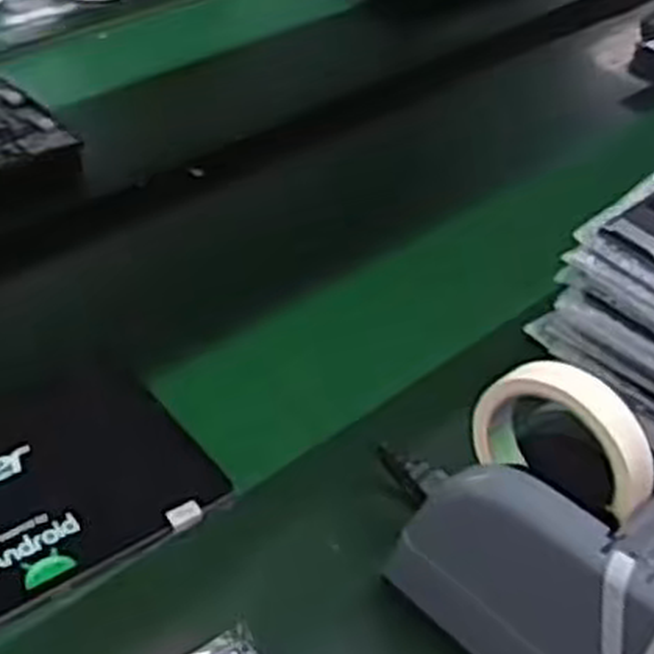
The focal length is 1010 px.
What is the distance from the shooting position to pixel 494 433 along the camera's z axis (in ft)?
1.857

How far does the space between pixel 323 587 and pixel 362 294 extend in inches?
10.51

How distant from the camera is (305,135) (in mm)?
1051

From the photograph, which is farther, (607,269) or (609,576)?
(607,269)

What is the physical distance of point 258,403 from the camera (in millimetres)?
771

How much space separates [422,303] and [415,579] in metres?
0.255

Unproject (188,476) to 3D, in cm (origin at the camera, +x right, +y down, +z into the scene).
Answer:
(-9.0, 9.8, 65.5)

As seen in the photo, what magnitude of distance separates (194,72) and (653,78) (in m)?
0.618

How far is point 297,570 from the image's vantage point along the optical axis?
0.620 meters

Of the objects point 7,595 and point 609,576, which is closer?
point 609,576

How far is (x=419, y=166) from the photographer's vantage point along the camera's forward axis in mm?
1055

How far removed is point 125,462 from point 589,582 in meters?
0.315

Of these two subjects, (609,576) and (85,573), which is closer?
(609,576)

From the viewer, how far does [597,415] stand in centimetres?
50.2

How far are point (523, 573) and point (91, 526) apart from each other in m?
0.269

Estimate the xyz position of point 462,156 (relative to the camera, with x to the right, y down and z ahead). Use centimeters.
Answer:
(14.1, -17.6, 106.5)

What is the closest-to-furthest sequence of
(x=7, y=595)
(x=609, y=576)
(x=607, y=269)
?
(x=609, y=576)
(x=7, y=595)
(x=607, y=269)

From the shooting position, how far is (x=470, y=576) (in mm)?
540

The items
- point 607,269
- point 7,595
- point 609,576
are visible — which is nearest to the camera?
point 609,576

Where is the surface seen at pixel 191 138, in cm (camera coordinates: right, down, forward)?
(-19.8, -27.4, 149.2)

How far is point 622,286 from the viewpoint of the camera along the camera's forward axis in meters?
0.683

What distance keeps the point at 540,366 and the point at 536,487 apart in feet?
0.217

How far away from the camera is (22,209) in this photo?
88.5 cm
